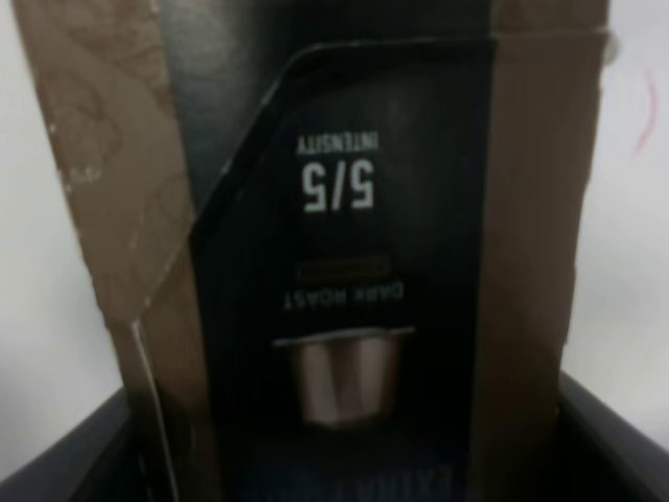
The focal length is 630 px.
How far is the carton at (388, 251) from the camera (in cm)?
8.3
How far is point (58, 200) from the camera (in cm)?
19.0
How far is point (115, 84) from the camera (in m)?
0.07
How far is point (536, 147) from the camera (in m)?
0.08
